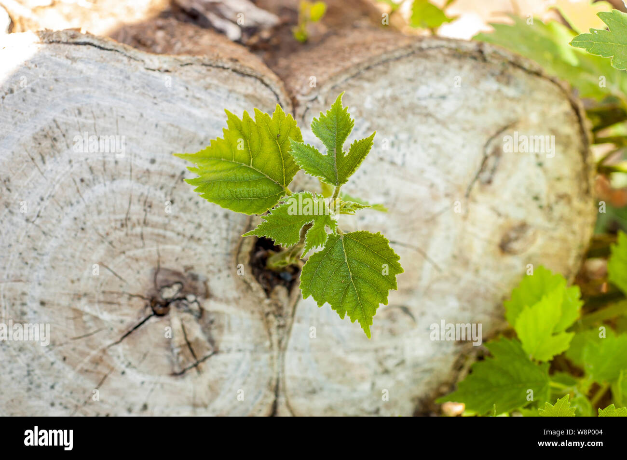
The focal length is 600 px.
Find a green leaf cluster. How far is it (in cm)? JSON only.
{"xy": [303, 214], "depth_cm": 35.7}
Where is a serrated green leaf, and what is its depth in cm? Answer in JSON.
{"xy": [248, 163], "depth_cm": 36.6}
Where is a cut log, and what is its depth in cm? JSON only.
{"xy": [438, 206], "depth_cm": 48.6}
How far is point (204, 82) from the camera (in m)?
0.426
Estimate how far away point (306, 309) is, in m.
0.472
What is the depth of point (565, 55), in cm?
57.5
